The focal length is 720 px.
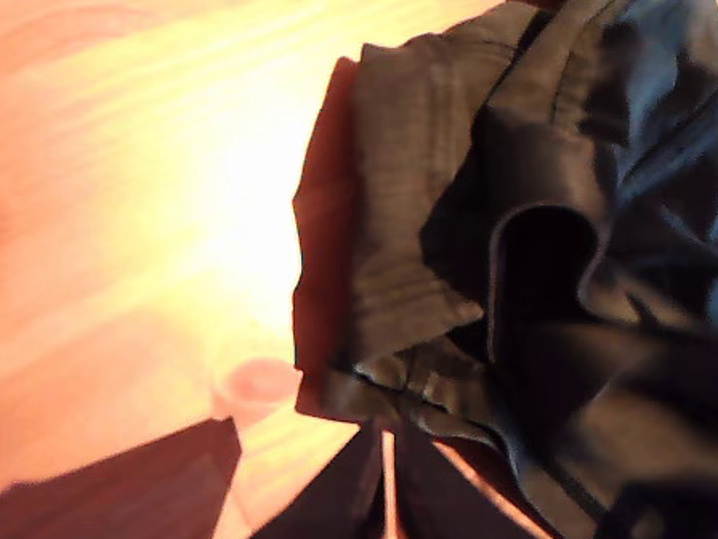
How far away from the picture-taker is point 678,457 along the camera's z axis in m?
0.22

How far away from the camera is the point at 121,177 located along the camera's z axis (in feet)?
0.59

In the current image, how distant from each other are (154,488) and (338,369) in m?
0.05

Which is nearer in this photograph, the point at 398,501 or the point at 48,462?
the point at 398,501

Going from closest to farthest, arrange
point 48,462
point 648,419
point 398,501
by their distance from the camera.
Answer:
point 398,501 < point 48,462 < point 648,419

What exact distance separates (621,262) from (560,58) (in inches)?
2.58

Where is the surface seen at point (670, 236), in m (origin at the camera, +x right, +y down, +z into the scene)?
(0.096, -0.010, 0.223)

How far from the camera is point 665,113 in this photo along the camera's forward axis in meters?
0.22

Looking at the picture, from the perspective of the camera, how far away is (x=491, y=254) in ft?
0.58

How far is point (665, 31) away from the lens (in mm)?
216

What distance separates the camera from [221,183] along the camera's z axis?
18.8 centimetres

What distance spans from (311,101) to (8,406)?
0.350ft

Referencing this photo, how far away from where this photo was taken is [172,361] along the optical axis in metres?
0.18

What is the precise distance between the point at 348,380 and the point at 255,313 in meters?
0.03

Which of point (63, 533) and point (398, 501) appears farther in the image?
point (63, 533)

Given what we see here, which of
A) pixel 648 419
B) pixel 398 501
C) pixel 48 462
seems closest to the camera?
pixel 398 501

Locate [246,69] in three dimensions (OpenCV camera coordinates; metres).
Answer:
(-0.030, -0.052, 0.192)

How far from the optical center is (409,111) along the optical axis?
18.3cm

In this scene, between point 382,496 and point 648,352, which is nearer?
point 382,496

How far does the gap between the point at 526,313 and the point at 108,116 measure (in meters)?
0.12

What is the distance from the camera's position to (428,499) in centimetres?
9.7

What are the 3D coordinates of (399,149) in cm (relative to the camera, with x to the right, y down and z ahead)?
(1.0, -3.0, 18.1)

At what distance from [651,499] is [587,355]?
59 millimetres
